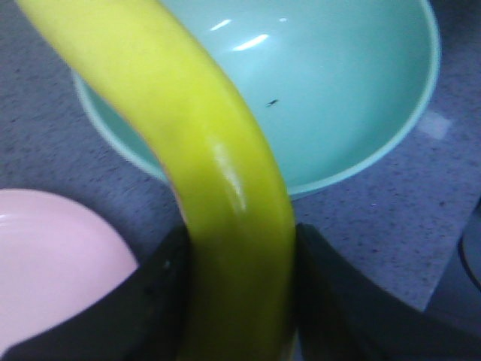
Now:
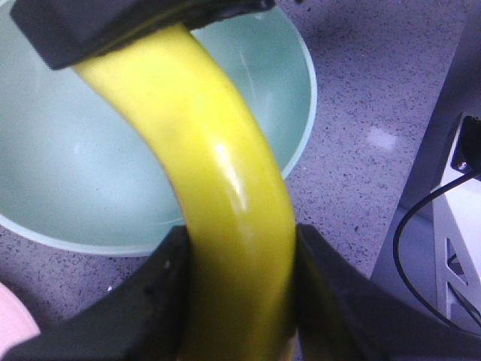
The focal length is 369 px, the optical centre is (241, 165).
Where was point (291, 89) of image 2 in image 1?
[398, 60]
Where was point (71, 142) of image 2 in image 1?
hidden
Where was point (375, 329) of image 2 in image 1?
on the gripper
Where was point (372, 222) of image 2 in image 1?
[460, 205]
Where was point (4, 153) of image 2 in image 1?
hidden
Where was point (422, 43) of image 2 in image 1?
out of view
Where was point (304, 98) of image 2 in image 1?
[415, 68]
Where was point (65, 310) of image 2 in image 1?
hidden
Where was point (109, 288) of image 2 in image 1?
hidden
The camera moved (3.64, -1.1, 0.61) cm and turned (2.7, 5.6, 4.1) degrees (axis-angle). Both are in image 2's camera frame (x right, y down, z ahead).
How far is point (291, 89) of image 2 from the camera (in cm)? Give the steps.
In image 1: (398, 60)
Lens distortion: small
With the camera's turn undone = (398, 60) rotated by (-2.7, -5.6, -4.1) degrees = (349, 73)
Disparity in x = 349 − 291 = 58 px
Pixels from centre = 349 − 241 = 108 px
Depth = (focal length × move right − pixels from centre × move ahead) / disparity = (369 × 3.64 − 108 × 0.61) / 58 = (1343.16 − 65.88) / 58 = 1277.28 / 58 = 22.0 cm
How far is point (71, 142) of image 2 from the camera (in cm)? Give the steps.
In image 1: hidden, so can't triangulate
Depth by eye ≈ 26.2 cm
